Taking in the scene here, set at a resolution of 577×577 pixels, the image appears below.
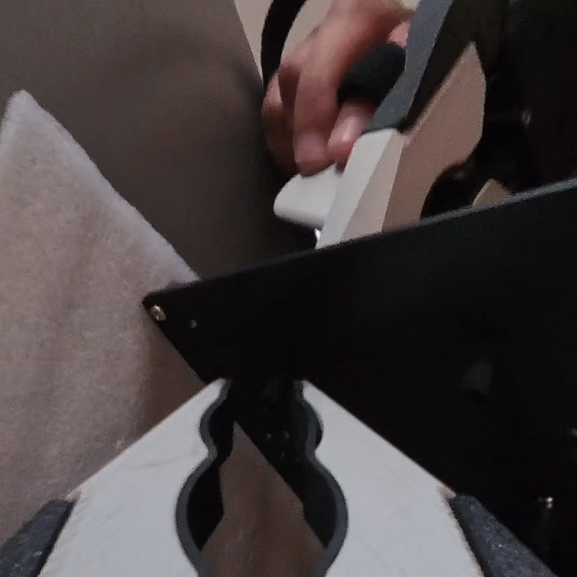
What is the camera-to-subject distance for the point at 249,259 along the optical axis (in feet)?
0.786

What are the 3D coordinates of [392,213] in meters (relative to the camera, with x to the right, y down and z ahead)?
(0.029, -0.018, 0.170)

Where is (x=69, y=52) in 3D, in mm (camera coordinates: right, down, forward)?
(-61, -61, 176)

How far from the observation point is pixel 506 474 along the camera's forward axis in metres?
0.152

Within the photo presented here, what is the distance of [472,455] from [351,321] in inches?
2.14

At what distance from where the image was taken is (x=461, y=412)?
0.144 meters

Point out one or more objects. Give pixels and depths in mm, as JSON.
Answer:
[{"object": "plate", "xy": [508, 350], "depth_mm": 126}, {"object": "foam sheet", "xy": [8, 350], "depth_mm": 123}]

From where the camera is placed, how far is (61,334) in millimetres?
138

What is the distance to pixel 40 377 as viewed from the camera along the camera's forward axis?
0.128 m

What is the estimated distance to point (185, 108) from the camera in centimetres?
22.6

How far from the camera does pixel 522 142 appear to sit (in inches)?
8.31

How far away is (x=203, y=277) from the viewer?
0.206m
